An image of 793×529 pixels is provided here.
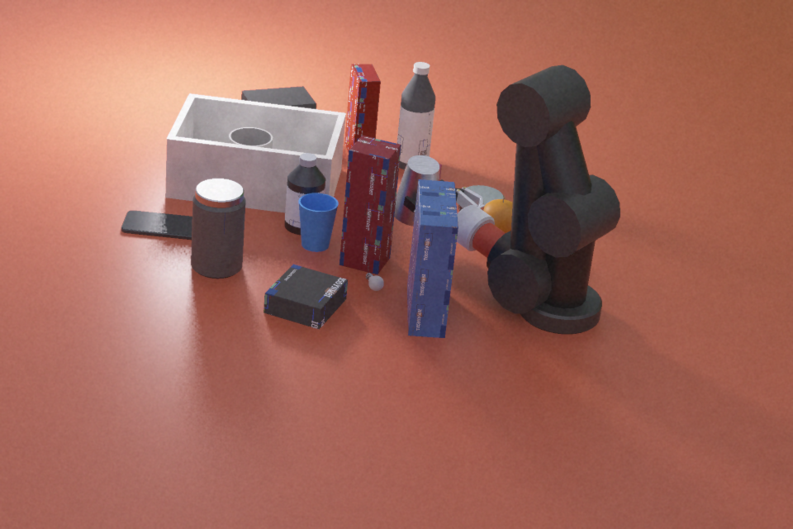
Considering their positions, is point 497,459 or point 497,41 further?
point 497,41

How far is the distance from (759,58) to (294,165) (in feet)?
4.578

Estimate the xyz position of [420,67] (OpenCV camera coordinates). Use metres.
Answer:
(0.046, -0.372, 3.296)

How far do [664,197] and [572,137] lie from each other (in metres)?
0.610

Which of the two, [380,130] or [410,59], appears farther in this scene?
[410,59]

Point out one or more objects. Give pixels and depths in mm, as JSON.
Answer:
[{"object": "phone", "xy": [158, 224], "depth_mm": 3093}]

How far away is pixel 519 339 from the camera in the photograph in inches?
113.47

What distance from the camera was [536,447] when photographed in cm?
262.0

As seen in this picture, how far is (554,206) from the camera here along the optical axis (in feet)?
9.236

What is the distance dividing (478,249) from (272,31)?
3.737 ft

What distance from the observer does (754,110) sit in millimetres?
3778

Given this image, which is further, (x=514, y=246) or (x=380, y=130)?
(x=380, y=130)

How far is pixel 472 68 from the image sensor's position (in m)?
3.842

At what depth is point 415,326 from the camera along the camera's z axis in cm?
285.2

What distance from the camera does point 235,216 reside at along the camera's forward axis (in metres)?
2.912

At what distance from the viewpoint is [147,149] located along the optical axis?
3.362 m

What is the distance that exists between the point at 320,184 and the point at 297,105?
330 millimetres

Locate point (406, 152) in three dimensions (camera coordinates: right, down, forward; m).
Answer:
(0.020, -0.216, 3.363)
